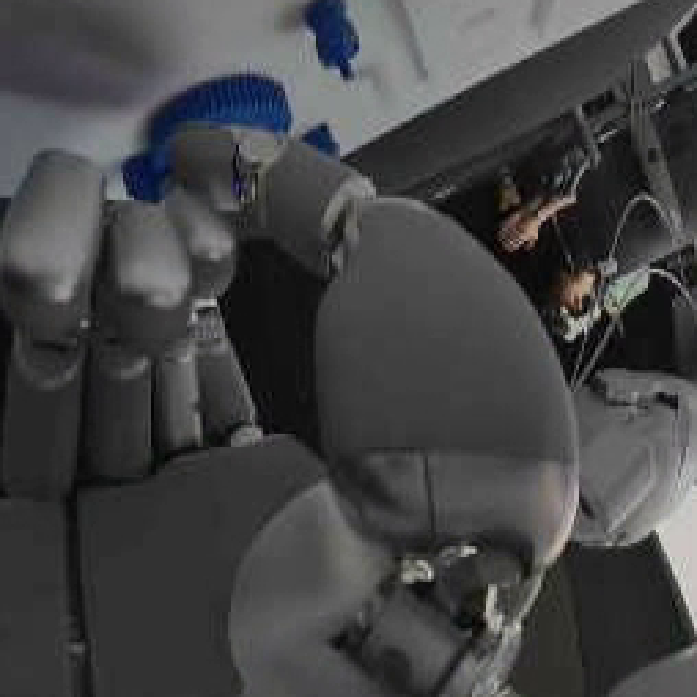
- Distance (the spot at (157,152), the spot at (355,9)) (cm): 8.5
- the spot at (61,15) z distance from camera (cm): 5.0
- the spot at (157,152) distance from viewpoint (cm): 11.7
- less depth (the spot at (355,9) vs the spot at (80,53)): spot at (80,53)
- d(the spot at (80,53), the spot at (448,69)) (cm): 17.2
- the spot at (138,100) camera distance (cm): 9.7
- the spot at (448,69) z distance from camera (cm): 16.7
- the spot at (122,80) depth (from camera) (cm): 8.3
